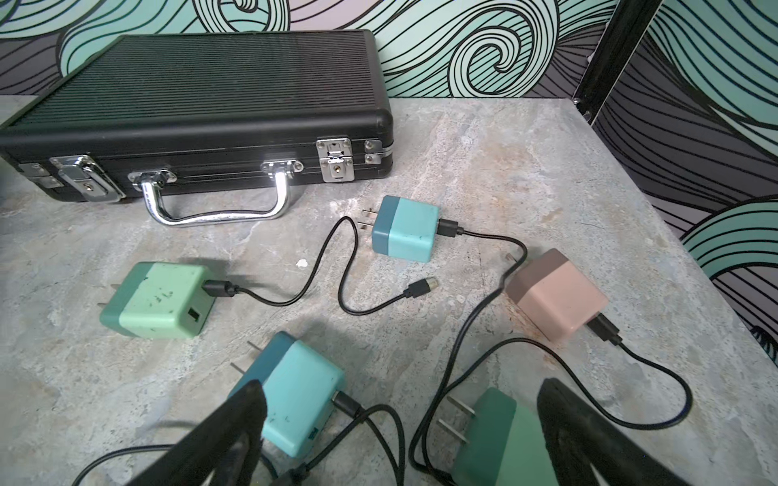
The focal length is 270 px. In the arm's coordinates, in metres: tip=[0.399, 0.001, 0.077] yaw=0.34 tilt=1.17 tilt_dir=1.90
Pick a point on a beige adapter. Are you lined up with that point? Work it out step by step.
Beige adapter: pixel (549, 289)
Spot straight below the gripper: (391, 431)
Gap right in the picture ≈ 0.100 m
Gap up in the picture ≈ 0.069 m
Picture right, in the arm's axes = (cos(yaw), sin(yaw)) = (cos(0.34), sin(0.34)) = (0.943, 0.333)
Picture up, in the arm's axes = (-sin(yaw), cos(yaw)) = (-0.333, 0.943)
Move = gap right × picture right + gap up × picture up = 0.100 × (0.943, 0.333) + 0.069 × (-0.333, 0.943) = (0.071, 0.098) m
New position = tip + move = (0.399, 0.001) + (0.071, 0.098) = (0.470, 0.099) m
Distance to move = √(0.071² + 0.098²) = 0.121 m
Lined up (within 0.02 m)? 0.121 ≥ 0.02, so no
